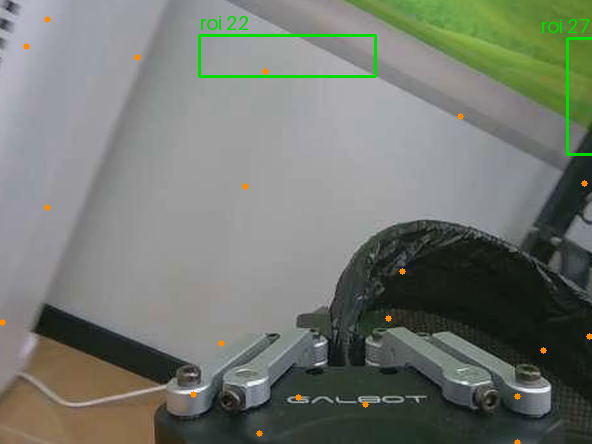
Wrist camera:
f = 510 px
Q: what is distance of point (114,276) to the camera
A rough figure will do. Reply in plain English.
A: The camera is separated from point (114,276) by 0.91 metres.
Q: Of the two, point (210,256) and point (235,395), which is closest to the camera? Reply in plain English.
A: Between point (210,256) and point (235,395), the one that comes first in depth is point (235,395).
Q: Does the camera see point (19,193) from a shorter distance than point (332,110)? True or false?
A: True.
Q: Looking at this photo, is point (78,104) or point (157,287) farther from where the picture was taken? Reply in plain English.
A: From the camera's viewpoint, the farther of point (78,104) and point (157,287) is point (157,287).
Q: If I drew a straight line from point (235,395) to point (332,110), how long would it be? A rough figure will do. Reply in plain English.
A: The straight-line distance between point (235,395) and point (332,110) is 0.72 metres.
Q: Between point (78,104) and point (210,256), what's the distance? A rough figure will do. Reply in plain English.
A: From point (78,104) to point (210,256) it is 0.44 metres.
